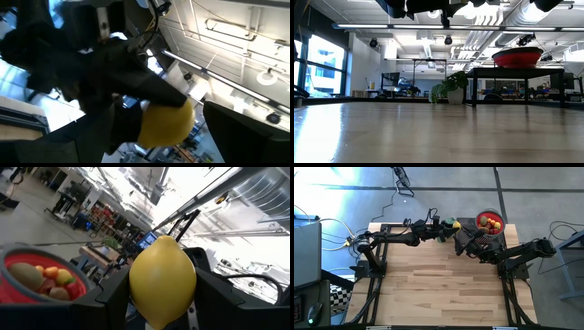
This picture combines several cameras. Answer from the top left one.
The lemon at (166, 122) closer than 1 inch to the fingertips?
yes
